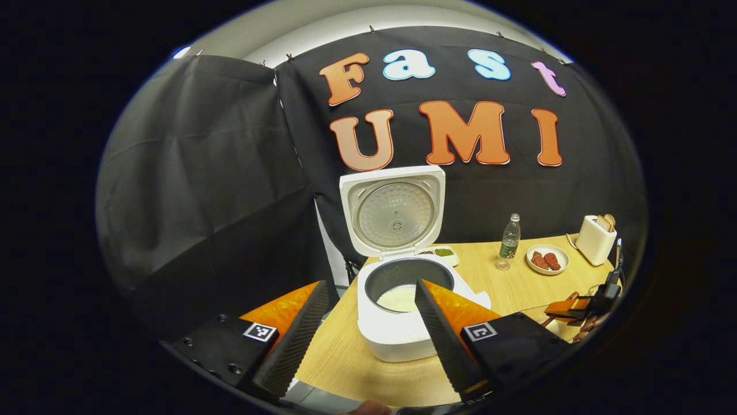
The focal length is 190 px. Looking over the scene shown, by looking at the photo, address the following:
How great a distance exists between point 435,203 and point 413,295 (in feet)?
0.987

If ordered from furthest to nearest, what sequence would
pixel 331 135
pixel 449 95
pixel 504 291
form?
pixel 331 135
pixel 449 95
pixel 504 291

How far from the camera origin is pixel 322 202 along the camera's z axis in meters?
1.060

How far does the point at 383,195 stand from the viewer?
0.418m

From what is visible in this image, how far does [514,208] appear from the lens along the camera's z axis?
2.005 feet

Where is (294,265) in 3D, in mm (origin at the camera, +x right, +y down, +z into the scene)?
(-386, 328, 855)

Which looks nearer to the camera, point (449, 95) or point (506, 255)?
point (506, 255)

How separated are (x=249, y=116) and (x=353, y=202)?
2.485 ft

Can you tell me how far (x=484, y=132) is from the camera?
559 mm

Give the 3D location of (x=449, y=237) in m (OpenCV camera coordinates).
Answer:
(0.378, 0.148, 0.798)

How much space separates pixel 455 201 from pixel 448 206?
39 mm

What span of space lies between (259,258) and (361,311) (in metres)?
0.539

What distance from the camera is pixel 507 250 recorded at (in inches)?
18.49

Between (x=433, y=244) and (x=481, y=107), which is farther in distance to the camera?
(x=433, y=244)

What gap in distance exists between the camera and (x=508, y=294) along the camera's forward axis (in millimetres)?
384

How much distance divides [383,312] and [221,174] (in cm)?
69.2

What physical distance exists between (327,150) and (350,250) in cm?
71.1

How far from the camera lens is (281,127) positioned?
0.844 metres

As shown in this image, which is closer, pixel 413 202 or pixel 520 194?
pixel 413 202

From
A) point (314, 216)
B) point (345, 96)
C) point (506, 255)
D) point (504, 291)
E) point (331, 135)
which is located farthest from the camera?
point (314, 216)

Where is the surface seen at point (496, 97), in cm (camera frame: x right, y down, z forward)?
(51.1, -51.4, 46.9)

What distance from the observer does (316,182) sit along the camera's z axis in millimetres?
1011

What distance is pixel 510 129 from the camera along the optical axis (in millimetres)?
502
